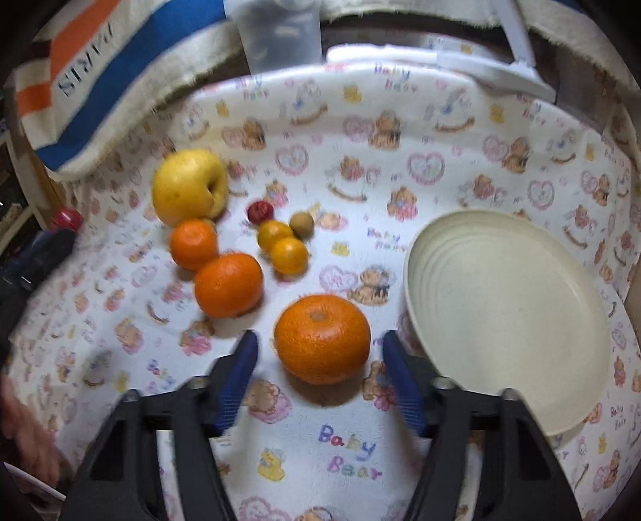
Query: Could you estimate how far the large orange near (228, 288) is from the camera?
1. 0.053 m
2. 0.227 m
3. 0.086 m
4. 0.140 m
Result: 4
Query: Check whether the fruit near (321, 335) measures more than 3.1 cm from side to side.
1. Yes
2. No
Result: 1
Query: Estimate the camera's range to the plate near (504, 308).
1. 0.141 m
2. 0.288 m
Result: 1
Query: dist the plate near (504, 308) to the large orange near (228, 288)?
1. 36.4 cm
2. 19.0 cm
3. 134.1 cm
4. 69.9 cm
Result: 2
